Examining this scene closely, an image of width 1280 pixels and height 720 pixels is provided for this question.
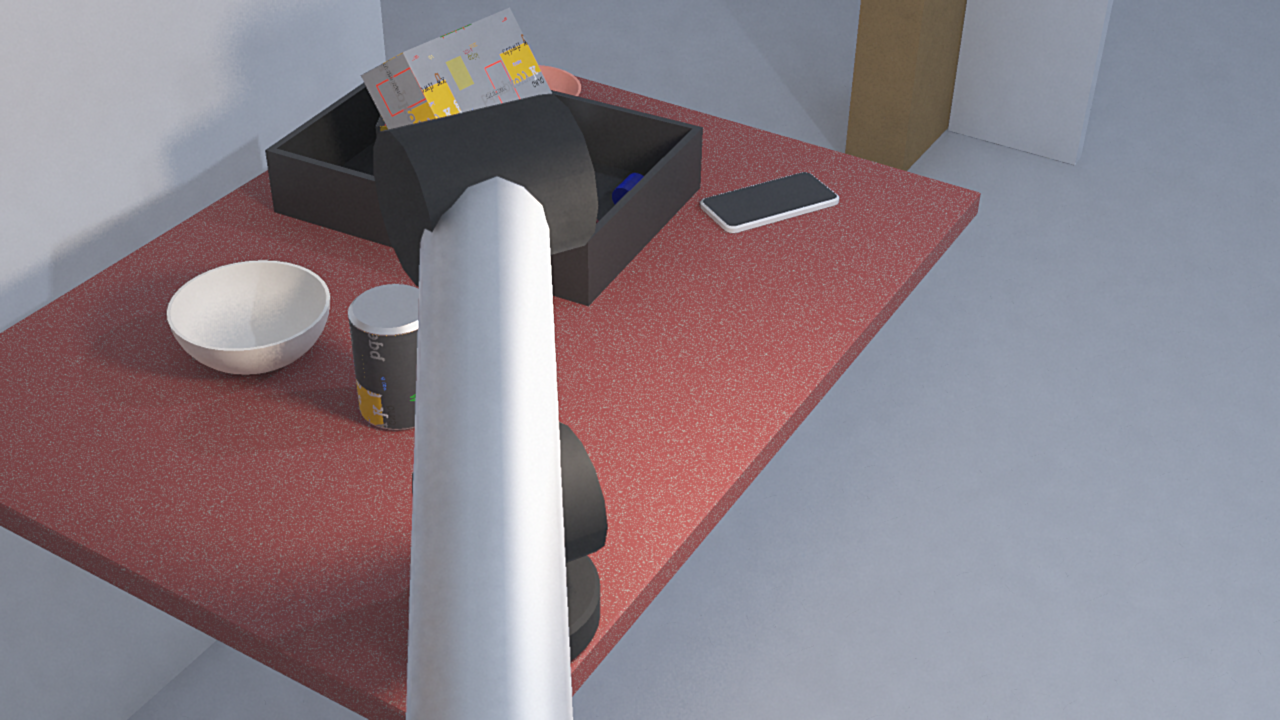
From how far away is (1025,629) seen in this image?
2222mm

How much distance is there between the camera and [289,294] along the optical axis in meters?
1.477

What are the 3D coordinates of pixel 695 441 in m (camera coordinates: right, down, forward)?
(0.048, 0.071, 1.349)

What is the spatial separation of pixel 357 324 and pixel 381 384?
0.058m

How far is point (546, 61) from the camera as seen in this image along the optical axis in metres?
3.693

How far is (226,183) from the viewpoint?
190.0 cm

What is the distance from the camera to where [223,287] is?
146.9cm

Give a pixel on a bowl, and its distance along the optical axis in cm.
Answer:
(250, 315), 147.6 cm

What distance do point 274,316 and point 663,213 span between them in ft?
1.367

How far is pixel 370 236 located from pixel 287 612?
530 millimetres

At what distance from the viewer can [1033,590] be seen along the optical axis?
7.500 ft

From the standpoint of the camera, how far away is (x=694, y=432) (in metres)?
1.359

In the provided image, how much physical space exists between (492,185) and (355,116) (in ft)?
2.802

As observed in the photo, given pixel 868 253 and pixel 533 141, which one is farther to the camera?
pixel 868 253

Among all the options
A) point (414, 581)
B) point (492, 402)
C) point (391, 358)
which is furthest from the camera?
point (391, 358)

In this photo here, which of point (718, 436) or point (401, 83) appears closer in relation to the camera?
point (718, 436)

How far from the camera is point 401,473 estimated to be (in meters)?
1.310

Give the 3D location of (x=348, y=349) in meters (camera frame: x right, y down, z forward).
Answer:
(-0.273, -0.010, 1.451)
